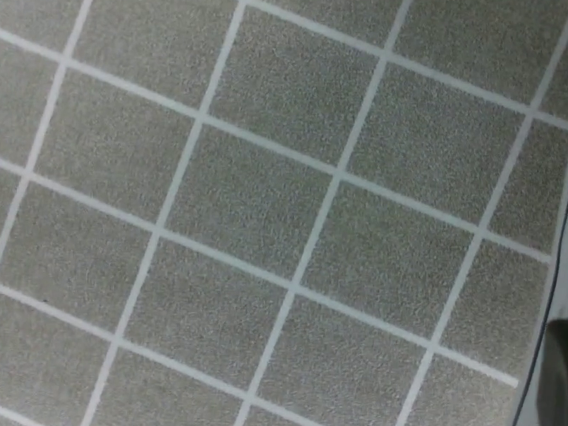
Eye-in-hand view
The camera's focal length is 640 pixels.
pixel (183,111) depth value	21 centimetres.
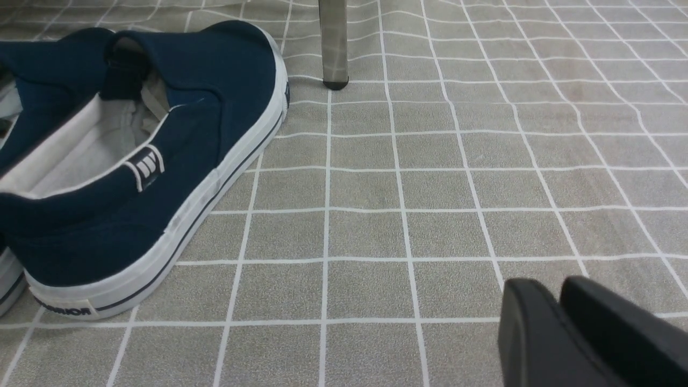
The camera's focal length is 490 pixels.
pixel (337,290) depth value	26 centimetres.
